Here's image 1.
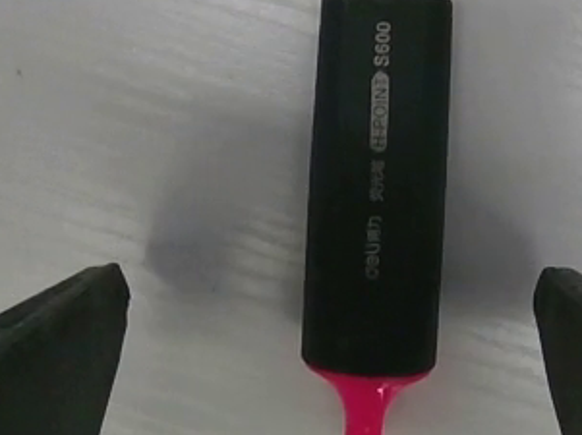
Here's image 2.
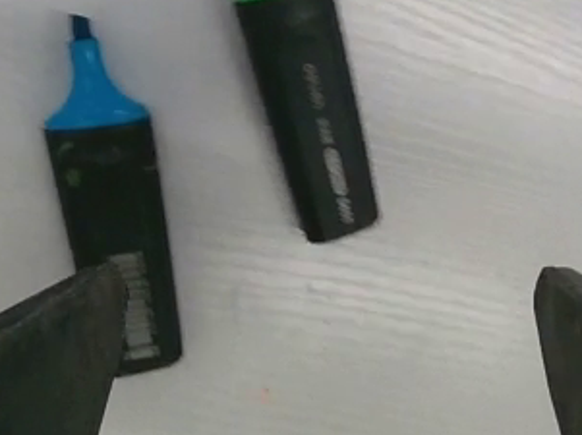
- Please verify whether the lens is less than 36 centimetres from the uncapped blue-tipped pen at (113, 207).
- yes
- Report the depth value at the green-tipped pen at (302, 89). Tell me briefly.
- It's roughly 20.0 centimetres from the lens.
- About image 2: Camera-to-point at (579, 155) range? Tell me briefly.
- Around 24.5 centimetres.
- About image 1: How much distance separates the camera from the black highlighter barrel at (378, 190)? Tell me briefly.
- I'd estimate 13.8 centimetres.
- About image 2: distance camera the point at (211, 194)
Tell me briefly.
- Maybe 21.9 centimetres.
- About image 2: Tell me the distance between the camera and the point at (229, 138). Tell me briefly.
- I'd estimate 21.6 centimetres.
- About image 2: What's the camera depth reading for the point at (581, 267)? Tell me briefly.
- Close to 25.8 centimetres.
